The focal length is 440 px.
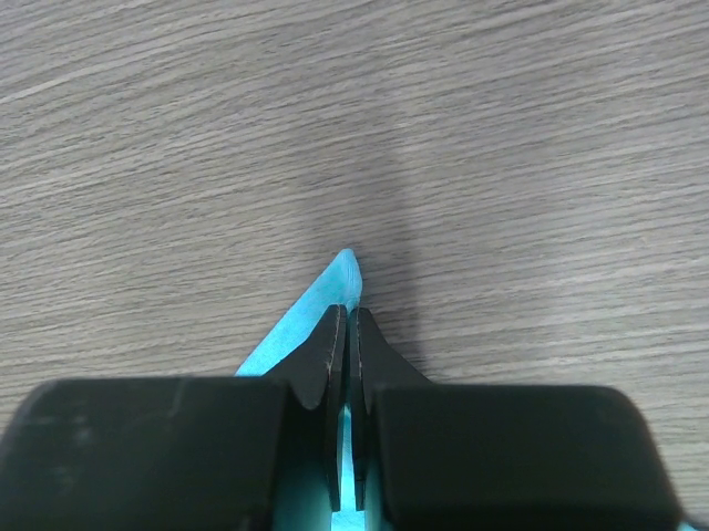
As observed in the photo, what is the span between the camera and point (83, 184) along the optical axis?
167 millimetres

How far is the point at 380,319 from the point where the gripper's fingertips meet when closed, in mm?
11

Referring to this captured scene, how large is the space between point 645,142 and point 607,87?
20mm

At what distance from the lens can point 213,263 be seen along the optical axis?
0.160m

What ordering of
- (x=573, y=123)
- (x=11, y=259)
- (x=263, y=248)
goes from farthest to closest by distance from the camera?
1. (x=11, y=259)
2. (x=263, y=248)
3. (x=573, y=123)

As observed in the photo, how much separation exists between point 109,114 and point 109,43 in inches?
1.00

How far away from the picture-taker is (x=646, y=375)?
0.135 meters

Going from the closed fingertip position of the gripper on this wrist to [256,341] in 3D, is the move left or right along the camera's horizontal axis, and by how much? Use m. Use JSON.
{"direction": "left", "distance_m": 0.034}

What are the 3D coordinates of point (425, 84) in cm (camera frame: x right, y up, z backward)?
(2.2, 5.8, -13.8)

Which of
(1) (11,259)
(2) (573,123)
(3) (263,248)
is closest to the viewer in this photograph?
(2) (573,123)

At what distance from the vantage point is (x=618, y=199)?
0.131m

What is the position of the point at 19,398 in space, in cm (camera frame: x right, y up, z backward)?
(-14.6, -5.8, -18.6)

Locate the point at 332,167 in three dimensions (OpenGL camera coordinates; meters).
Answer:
(-0.008, 0.033, -0.147)

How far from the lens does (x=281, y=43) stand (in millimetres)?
146

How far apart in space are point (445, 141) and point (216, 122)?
0.080 m

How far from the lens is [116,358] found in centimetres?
17.3

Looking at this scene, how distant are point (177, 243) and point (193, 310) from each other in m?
0.026

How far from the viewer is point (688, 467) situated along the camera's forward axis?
13.5 centimetres

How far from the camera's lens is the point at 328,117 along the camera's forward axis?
0.477ft

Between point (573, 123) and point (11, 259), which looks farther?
point (11, 259)

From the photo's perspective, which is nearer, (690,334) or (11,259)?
(690,334)

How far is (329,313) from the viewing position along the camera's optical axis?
0.135 metres

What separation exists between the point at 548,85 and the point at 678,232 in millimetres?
59

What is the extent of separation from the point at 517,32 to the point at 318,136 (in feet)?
0.228

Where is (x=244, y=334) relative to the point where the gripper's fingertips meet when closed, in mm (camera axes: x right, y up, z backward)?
(-39, -8, -11)

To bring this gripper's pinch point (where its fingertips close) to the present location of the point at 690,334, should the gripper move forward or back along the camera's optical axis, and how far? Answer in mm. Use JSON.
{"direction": "back", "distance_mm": 19}

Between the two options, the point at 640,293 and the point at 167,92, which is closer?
the point at 640,293
